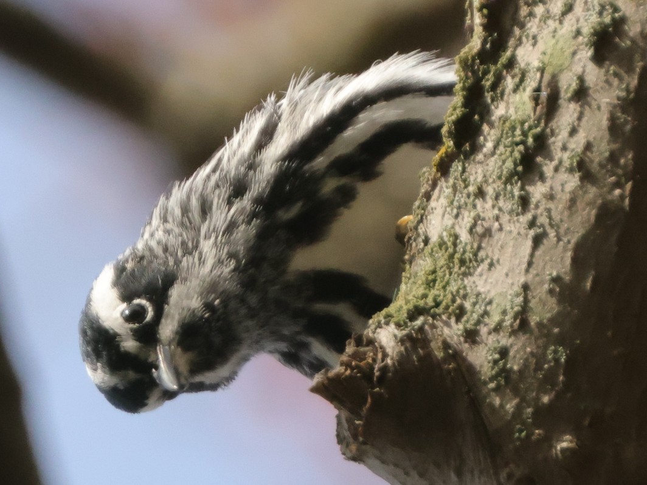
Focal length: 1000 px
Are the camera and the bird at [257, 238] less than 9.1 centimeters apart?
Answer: no
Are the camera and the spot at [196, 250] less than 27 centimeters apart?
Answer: yes
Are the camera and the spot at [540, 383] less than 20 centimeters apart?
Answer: yes
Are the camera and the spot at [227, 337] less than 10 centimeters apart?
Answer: no
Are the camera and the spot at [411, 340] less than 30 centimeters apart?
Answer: yes
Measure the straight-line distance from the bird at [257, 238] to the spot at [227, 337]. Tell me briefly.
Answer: Roughly 1.7 centimeters in a straight line.
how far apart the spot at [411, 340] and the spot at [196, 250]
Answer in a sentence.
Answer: I'd say 5.4 centimeters.
